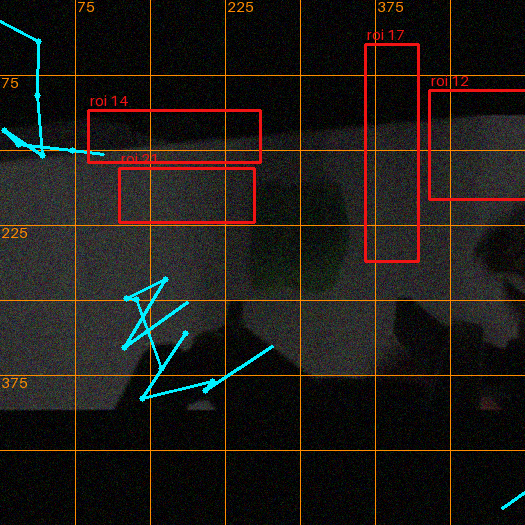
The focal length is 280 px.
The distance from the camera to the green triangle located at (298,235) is 0.226m.
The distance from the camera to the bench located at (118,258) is 0.272m.
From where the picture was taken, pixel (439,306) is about 0.283m away.
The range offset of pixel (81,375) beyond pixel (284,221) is 0.071m.
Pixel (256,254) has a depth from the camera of 0.231m.
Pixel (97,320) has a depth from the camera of 0.287m.
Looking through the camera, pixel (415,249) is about 0.269m away.
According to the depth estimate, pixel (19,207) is 0.260m from the camera.
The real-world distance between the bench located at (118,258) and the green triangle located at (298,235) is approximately 0.174m.
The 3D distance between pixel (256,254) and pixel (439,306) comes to 0.195m.
